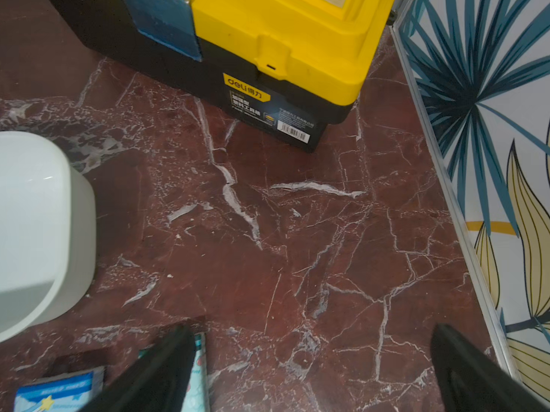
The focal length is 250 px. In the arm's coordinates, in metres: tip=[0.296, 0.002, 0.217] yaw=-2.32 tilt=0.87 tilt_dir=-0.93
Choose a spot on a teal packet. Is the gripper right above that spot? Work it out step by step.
Teal packet: pixel (197, 408)
Where the gripper would land: (275, 315)
Error right in the image ≈ -0.067 m
Error up in the image ≈ -0.069 m
Image right, in the arm's axes = (cos(yaw), sin(yaw)) = (cos(-2.32), sin(-2.32)) = (-0.681, -0.732)
Image up, in the arm's axes = (-sin(yaw), cos(yaw)) = (0.732, -0.681)
Move = error right × image right + error up × image up = -0.067 × (-0.681, -0.732) + (-0.069) × (0.732, -0.681) = (-0.005, 0.096) m
New position = tip + move = (0.296, 0.002) + (-0.005, 0.096) = (0.291, 0.098) m
Distance to move = √((-0.005)² + 0.096²) = 0.096 m
Lined up (within 0.02 m)? 0.096 ≥ 0.02, so no
